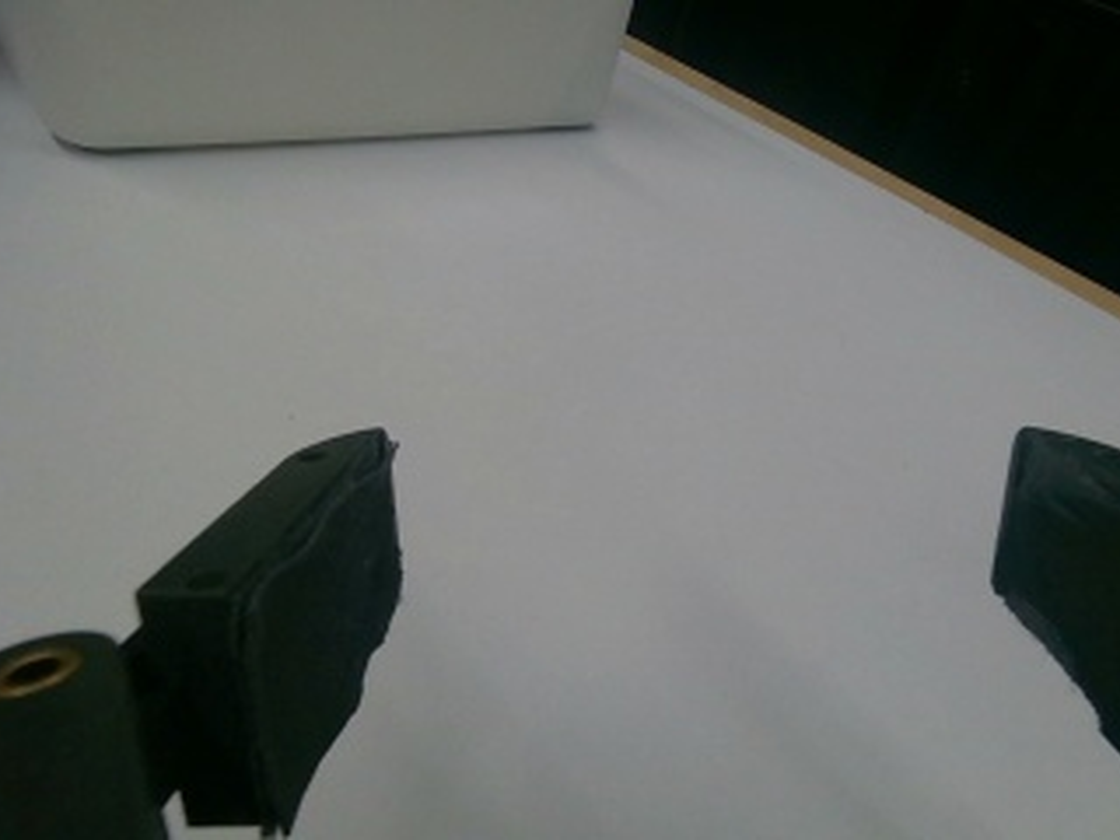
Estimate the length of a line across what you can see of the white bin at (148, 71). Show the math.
Physical span ≈ 25.6 cm
Opposite edges: (19, 73), (610, 73)
Span in the image = 610 − 19 = 591 px
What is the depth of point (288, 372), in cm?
22.4
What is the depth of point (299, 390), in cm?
22.0
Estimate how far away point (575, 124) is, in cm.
42.0
